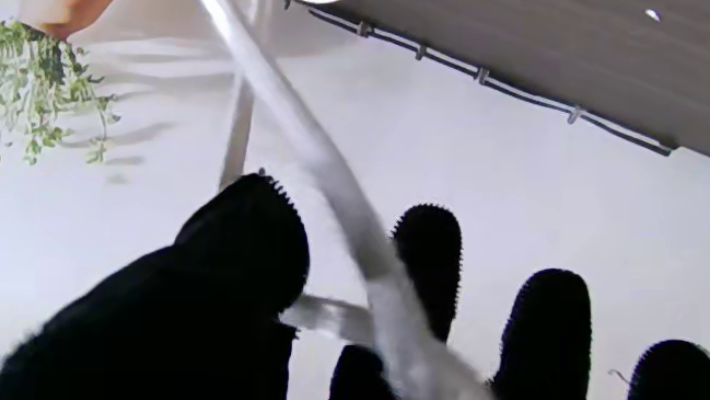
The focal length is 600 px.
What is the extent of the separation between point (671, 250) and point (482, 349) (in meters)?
0.147

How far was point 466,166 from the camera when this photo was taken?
446 mm

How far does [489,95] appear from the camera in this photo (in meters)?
0.449

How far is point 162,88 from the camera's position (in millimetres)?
467

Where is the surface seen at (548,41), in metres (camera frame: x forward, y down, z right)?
(0.324, -0.086, 0.104)

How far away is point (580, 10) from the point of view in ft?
0.864

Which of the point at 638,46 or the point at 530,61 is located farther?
the point at 530,61

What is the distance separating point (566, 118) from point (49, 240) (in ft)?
1.331

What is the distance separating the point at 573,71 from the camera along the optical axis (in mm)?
359

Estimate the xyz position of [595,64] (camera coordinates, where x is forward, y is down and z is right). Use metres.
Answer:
(0.327, -0.074, 0.131)

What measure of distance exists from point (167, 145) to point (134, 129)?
0.102ft

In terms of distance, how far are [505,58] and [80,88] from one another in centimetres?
33.1

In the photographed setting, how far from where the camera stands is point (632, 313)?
426mm

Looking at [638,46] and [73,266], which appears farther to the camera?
[73,266]

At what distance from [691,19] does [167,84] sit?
36.7cm

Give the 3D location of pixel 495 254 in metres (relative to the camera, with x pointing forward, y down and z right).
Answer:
(0.439, 0.039, 0.100)

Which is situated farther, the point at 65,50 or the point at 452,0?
the point at 65,50

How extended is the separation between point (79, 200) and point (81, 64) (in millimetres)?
111

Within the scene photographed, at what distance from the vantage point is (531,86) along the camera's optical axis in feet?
1.437

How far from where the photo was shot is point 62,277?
0.458m

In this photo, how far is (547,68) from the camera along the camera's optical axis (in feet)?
1.233
